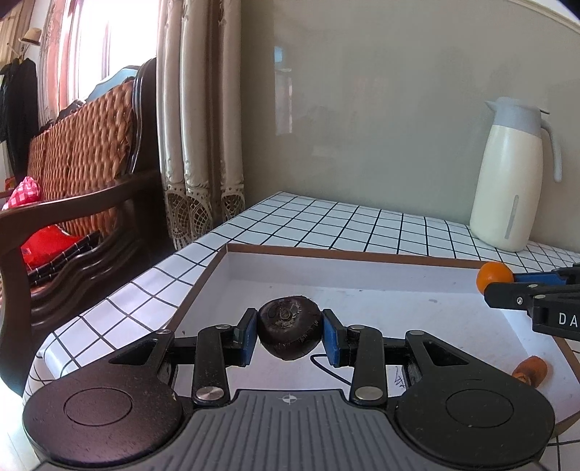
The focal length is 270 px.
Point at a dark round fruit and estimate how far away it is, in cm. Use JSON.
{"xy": [289, 326], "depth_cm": 12.8}
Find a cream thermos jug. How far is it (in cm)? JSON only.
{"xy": [508, 190], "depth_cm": 33.5}
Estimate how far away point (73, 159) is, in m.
0.74
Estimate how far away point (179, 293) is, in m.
0.28
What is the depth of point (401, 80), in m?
0.43
